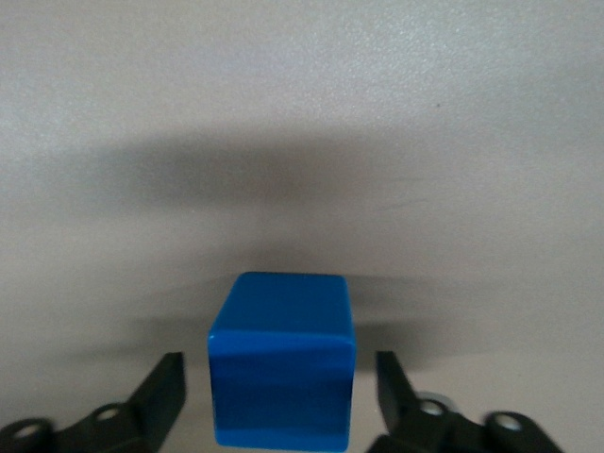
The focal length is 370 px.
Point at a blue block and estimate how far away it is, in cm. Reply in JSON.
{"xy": [281, 348], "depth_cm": 12.6}
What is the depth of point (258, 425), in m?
0.135
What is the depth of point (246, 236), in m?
0.162
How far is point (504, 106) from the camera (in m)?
0.143
